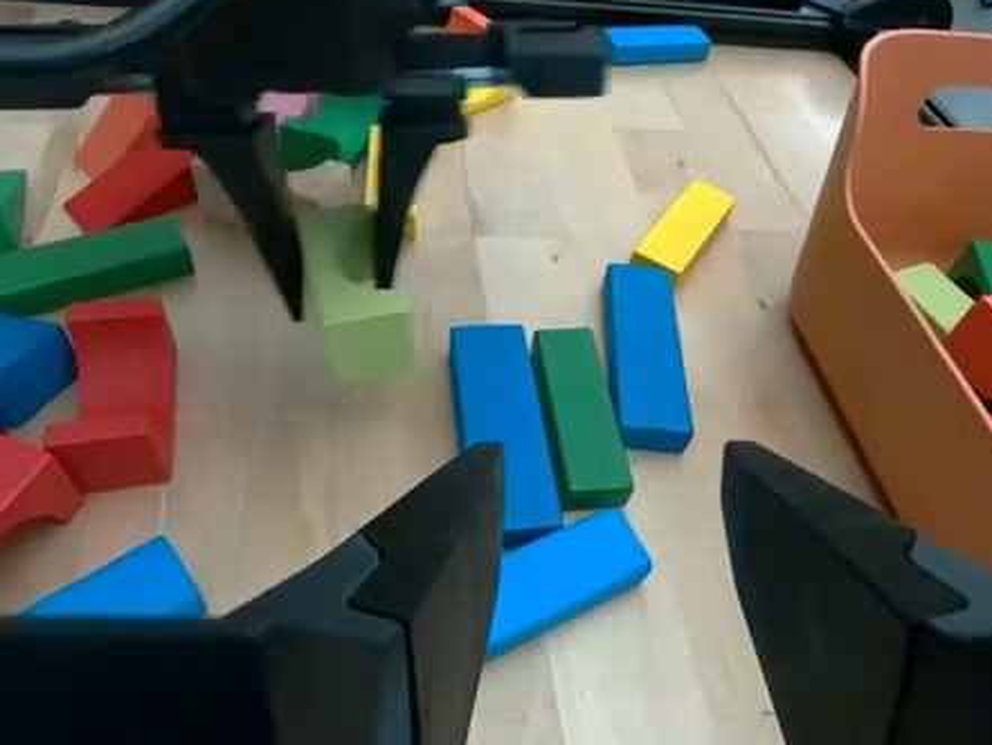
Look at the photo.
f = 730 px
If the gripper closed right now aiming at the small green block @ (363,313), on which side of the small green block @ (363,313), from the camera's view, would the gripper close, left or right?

Right

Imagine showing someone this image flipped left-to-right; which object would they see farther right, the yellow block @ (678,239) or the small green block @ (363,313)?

The small green block

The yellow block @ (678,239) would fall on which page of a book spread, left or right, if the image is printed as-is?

Right

